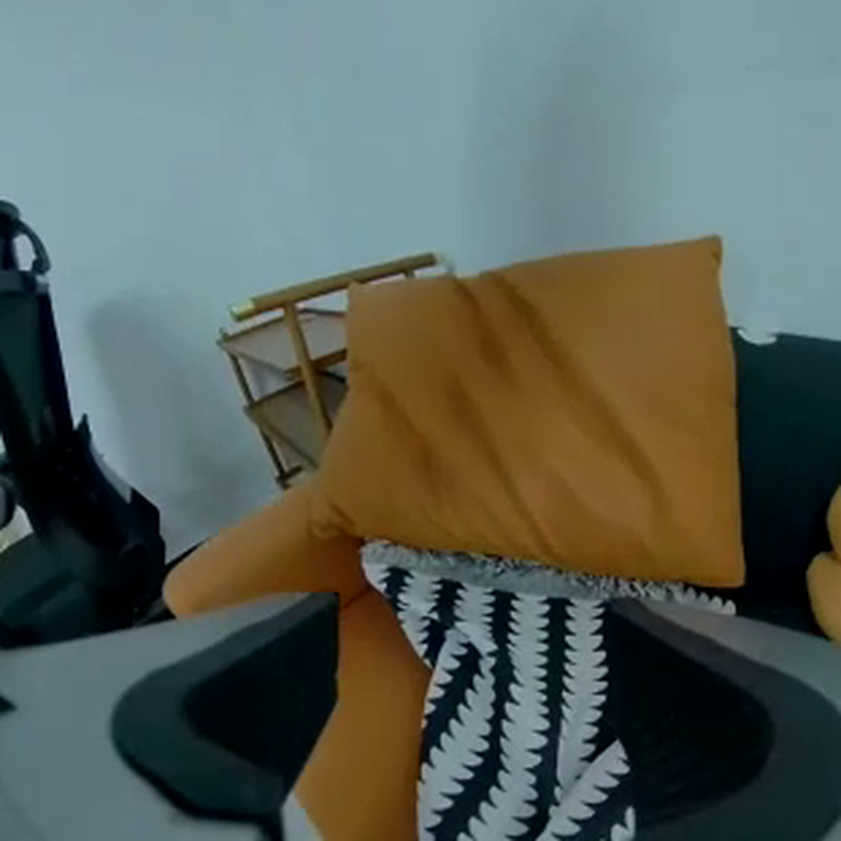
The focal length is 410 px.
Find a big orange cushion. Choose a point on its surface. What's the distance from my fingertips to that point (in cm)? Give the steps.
Where the fingertips would meet: at (452, 595), depth ≈ 10.7 cm
Big orange cushion: at (547, 412), depth ≈ 42.7 cm
Ahead = object depth − fingertip depth = 42.7 − 10.7 = 32.0 cm
Right of the fingertips ≈ 8.1 cm
Down from the fingertips ≈ -4.4 cm
Distance = √(ahead² + right² + down²) = √(32.0² + 8.1² + (-4.4)²) = 33.3 cm
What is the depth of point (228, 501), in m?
1.241
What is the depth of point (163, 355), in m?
1.029
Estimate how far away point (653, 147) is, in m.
0.425
